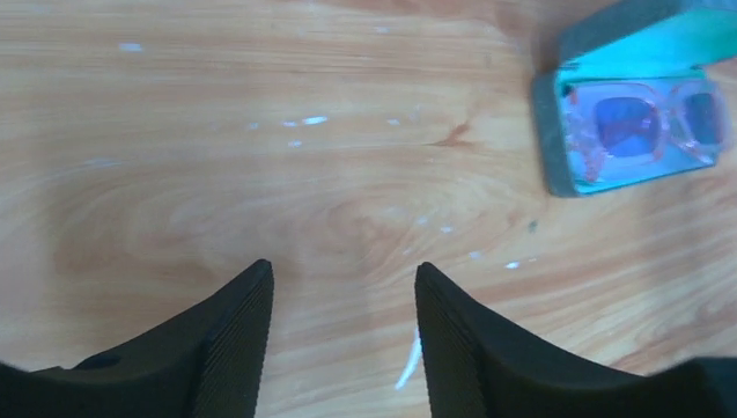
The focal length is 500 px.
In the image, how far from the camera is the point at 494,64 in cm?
25.8

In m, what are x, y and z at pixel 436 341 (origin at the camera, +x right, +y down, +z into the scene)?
(0.015, 0.030, 0.114)

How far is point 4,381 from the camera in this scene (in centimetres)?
3.7

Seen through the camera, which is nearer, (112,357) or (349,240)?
(112,357)

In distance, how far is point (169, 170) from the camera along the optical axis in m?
0.17

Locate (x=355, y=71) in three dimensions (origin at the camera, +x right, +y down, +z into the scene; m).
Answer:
(-0.006, -0.058, 0.211)

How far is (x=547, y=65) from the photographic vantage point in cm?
28.2

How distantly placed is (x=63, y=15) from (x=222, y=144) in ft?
0.21

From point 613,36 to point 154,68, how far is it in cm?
19.8

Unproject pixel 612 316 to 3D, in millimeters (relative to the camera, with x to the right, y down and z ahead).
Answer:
(142, 63, 298)

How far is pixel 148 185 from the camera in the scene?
0.16 m

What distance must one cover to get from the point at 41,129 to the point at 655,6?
0.774 feet

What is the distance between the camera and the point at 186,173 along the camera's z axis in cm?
16.9

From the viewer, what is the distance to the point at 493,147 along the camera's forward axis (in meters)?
0.25

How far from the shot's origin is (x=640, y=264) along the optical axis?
0.32 m

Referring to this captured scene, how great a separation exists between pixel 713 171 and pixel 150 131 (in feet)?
1.29

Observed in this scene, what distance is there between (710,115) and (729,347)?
178 millimetres

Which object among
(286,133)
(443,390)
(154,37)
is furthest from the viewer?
(286,133)

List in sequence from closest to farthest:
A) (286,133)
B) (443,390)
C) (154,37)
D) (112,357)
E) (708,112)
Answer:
(112,357) → (443,390) → (154,37) → (286,133) → (708,112)

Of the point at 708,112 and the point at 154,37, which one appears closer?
the point at 154,37

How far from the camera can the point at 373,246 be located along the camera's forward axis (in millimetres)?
209

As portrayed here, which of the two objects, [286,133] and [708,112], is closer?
[286,133]

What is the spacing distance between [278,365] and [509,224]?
0.448ft
